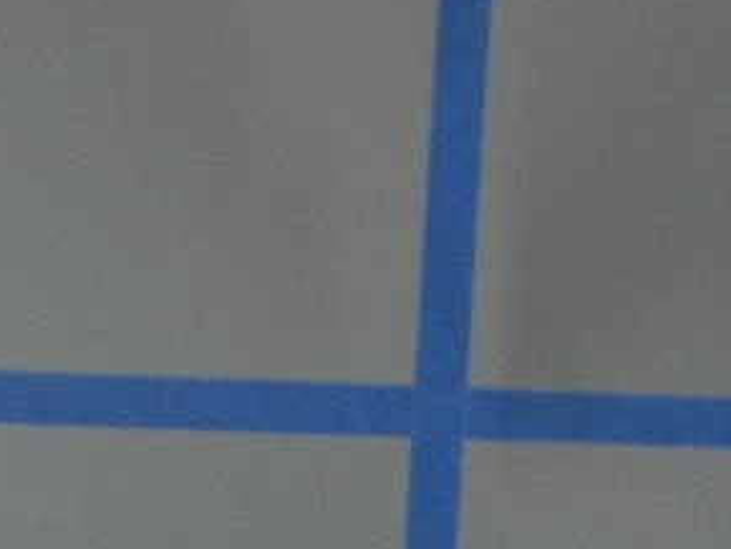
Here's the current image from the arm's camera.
Range to the point at (719,525)? [m] No need to be exact. Digits only. 0.24
Range to the point at (288,175)? [m] No need to be exact. Digits only. 0.23
Range to the point at (472,477)? [m] No need to be exact. Digits only. 0.24
Range to the point at (112,117)? [m] No need to be exact. Digits only. 0.23
Range to the point at (444,507)? [m] No need to be exact. Digits only. 0.24
Range to the point at (646,16)? [m] No need to be exact. Digits only. 0.22
What depth would a depth sensor at the camera report for the point at (44,522)? [m] No need to be exact. Digits only. 0.24
What's the length of the vector from the point at (44,522) to the point at (288,175)? [m] No need to be exact. Digits only. 0.08
